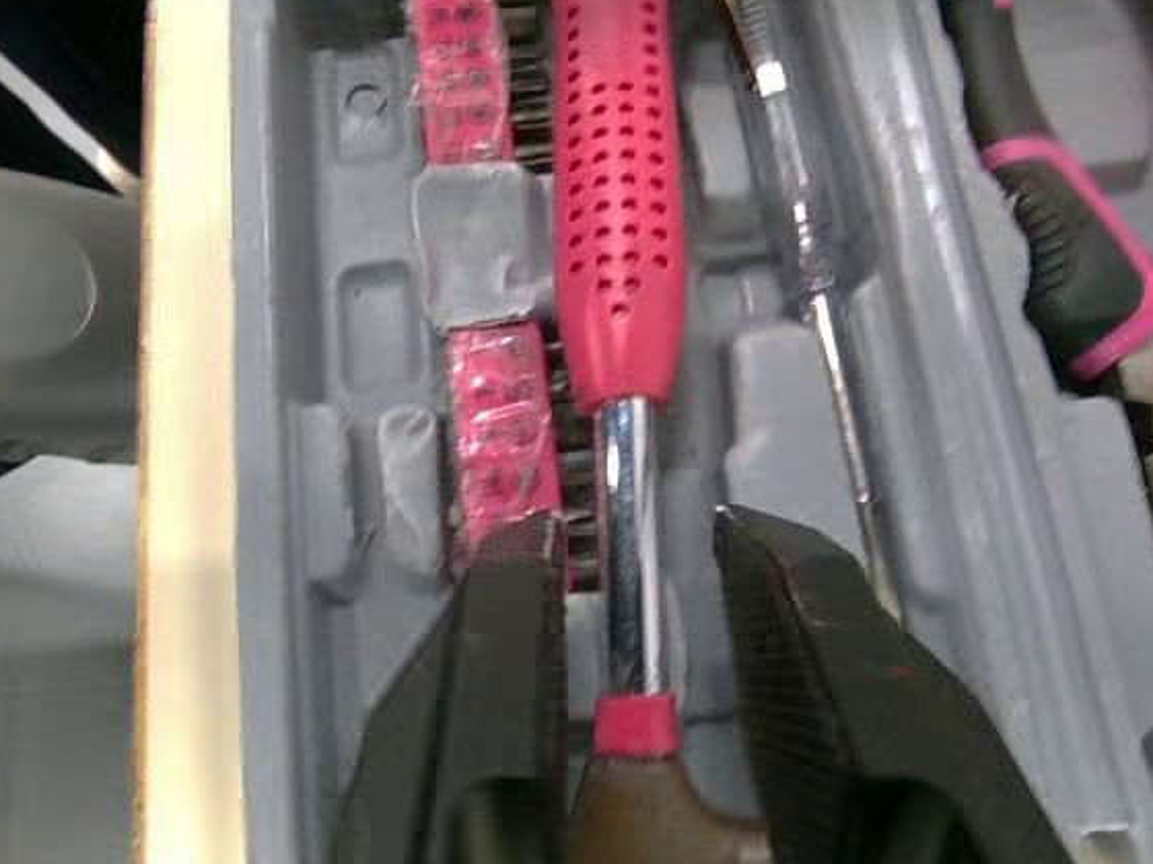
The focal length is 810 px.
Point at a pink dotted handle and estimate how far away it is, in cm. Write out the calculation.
Position in the image: (620, 254)
Edge pixels: (556, 194), (680, 192)
Size in pixels = sqrt((680 - 556)^2 + (194 - 192)^2) = 124 px
Real size: about 2.1 cm
Distance = focal length * real size / size in pixels = 810 * 2.1 / 124 = 13.7 cm
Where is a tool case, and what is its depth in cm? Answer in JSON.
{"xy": [1032, 581], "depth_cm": 12.2}
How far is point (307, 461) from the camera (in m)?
0.14
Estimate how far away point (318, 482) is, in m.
0.14
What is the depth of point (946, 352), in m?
0.13
